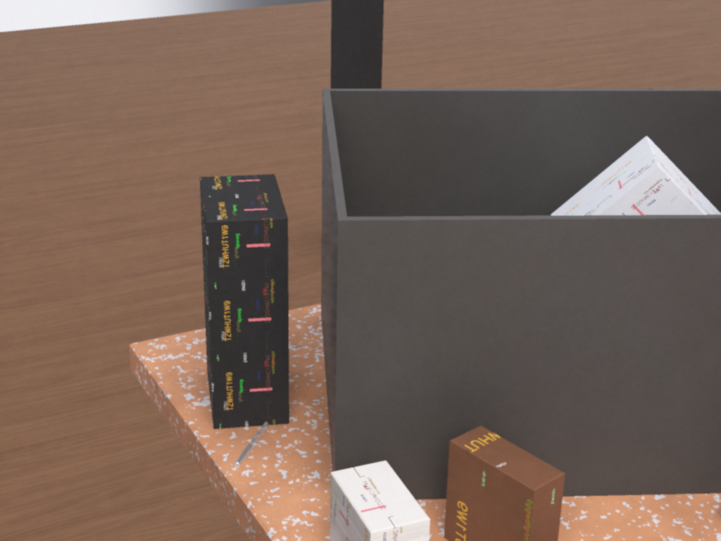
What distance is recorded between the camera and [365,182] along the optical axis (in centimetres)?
109.9

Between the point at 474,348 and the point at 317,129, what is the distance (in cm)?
317.6

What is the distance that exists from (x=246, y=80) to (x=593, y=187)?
3.590 meters

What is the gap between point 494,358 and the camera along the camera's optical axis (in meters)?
0.845

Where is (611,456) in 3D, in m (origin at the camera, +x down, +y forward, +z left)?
(0.134, 0.885, -0.182)

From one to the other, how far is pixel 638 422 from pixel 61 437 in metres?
1.614

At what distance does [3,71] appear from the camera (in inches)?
177.60

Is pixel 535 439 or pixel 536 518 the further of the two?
pixel 535 439

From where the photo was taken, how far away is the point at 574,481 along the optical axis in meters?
0.892

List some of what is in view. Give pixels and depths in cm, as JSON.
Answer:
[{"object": "box", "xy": [246, 299], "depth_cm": 92.8}]

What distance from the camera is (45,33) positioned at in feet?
16.519

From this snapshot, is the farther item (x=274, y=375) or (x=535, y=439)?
(x=274, y=375)

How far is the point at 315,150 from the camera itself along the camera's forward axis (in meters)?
3.780

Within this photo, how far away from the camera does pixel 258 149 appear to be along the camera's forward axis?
3775 millimetres

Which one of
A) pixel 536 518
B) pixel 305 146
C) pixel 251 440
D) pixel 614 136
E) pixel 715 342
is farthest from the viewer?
pixel 305 146

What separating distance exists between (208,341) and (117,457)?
130.9 cm

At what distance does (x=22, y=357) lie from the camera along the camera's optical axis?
2.558 metres

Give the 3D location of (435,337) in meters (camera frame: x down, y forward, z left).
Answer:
(0.046, 0.835, -0.051)
